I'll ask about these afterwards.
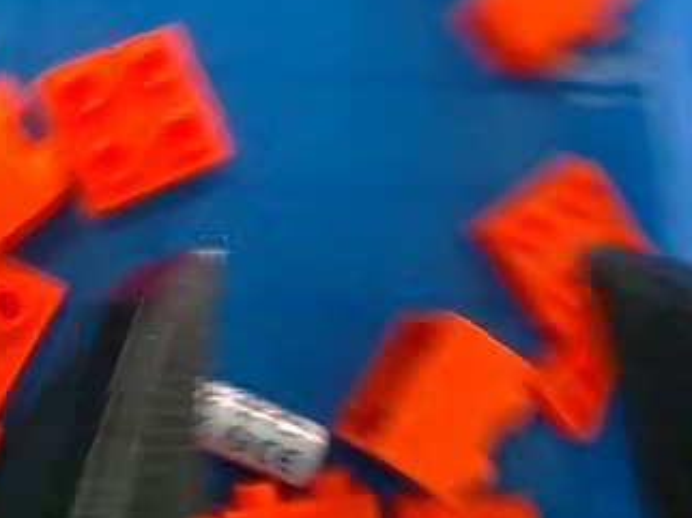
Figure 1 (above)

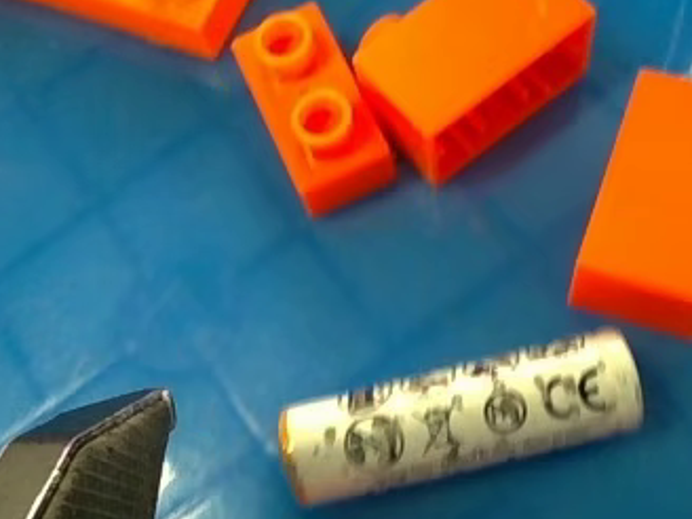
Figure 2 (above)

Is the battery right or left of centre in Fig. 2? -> Right.
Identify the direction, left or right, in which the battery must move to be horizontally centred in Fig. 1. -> Right.
